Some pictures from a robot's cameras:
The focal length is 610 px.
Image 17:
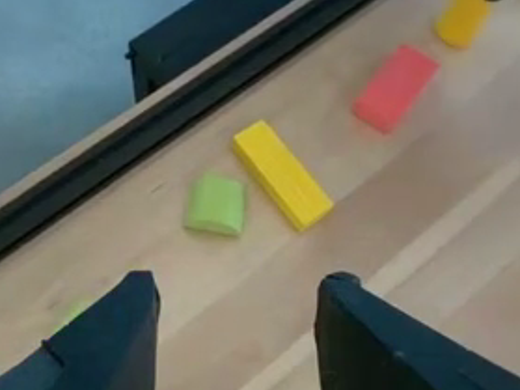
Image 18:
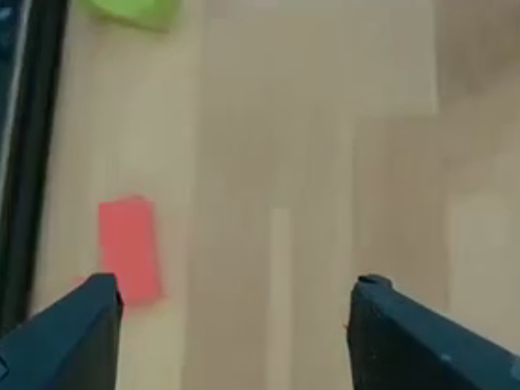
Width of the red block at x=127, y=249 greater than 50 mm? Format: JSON {"value": false}
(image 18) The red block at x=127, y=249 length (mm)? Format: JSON {"value_mm": 68}
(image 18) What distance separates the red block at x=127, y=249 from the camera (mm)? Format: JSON {"value_mm": 360}
